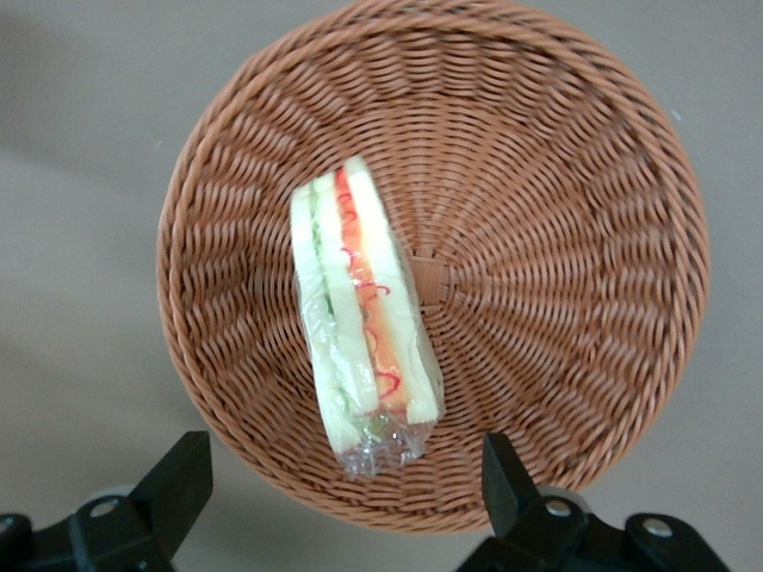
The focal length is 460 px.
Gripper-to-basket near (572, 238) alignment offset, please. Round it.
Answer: right 13 cm, up 6 cm
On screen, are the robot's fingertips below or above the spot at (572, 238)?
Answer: below
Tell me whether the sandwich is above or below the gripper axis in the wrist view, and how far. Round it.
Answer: up 3 cm
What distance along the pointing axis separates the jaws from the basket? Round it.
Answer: 13 cm
